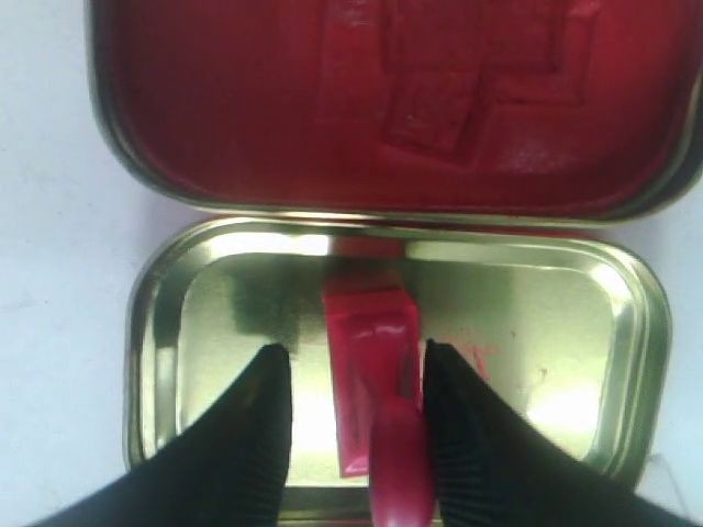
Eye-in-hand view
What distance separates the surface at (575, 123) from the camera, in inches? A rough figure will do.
5 in.
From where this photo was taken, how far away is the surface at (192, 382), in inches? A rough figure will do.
5 in.
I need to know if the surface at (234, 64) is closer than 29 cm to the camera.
Yes.
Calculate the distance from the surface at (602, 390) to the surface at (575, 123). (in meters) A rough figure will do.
0.07 m.
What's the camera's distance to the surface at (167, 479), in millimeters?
68 mm.
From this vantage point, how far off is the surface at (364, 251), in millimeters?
135 mm.
